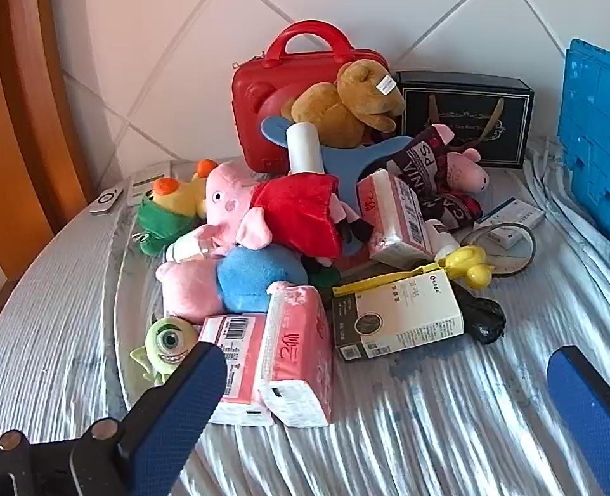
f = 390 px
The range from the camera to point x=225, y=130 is 76.1 centimeters.
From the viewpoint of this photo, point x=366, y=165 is 49.5 centimeters away.
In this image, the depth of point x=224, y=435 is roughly 35.3 centimeters.
